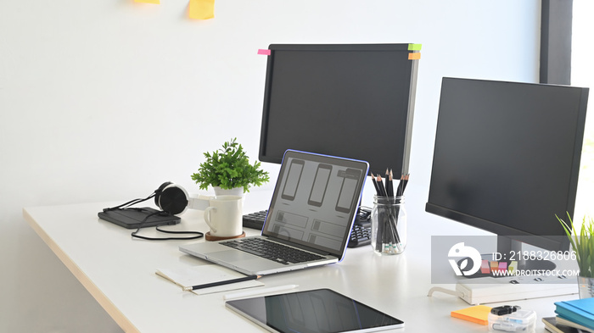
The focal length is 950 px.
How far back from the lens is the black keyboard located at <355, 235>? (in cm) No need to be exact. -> Looks like 222 centimeters.
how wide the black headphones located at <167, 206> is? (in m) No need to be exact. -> Somewhere near 0.15 meters.
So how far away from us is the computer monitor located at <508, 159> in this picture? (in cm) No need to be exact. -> Depth: 192 centimeters.
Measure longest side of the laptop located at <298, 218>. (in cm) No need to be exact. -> Estimated 38 centimeters.
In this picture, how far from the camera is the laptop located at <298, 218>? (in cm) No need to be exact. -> About 215 centimeters from the camera.
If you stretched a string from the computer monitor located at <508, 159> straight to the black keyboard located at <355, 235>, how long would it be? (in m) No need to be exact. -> They're about 0.46 meters apart.
